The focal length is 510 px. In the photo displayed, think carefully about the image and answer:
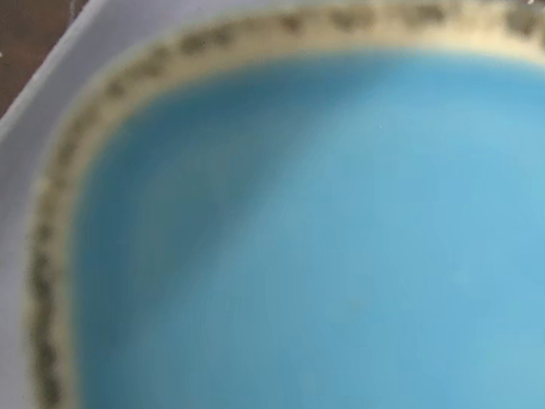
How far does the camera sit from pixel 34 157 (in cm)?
15.5

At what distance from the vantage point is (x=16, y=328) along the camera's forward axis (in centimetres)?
16.2

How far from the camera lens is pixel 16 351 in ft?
0.53

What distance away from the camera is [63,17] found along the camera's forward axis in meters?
0.16

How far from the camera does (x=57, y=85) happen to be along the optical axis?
5.70 inches
